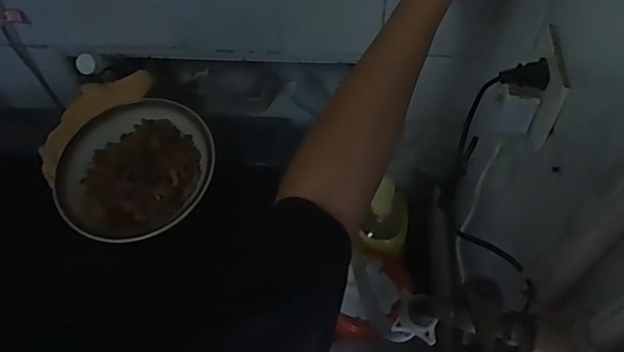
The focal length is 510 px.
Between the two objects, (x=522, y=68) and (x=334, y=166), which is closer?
(x=334, y=166)

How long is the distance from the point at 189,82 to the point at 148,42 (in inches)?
6.15

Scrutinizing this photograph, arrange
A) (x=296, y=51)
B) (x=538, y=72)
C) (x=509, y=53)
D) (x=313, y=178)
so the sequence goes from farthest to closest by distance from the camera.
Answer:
(x=296, y=51), (x=509, y=53), (x=538, y=72), (x=313, y=178)

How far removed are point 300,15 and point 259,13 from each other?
0.192 ft

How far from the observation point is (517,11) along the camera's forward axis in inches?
24.23

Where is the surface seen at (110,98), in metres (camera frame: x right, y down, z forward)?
(-0.303, -0.117, 0.770)

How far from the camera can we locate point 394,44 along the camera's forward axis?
1.348 ft

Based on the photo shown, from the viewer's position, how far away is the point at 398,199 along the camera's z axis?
78.6cm

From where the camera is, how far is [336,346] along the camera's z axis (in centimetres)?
74.2

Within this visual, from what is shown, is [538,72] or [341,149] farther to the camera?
[538,72]

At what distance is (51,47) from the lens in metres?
0.813

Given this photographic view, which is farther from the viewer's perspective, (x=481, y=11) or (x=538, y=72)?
(x=481, y=11)

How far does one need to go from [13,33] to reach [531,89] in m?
0.730

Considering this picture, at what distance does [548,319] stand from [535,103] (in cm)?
22.3

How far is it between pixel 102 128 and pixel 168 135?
0.315 ft

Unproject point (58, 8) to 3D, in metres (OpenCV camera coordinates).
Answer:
(-0.387, -0.255, 0.780)

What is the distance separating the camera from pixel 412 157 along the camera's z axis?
0.942 metres

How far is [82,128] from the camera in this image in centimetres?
71.8

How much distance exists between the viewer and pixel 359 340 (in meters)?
0.748

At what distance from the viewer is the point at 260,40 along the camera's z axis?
29.66 inches

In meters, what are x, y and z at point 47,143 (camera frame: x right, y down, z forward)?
(-0.392, -0.048, 0.757)

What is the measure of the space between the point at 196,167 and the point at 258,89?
0.864ft

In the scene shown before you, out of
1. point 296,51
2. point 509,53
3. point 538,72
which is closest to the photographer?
point 538,72
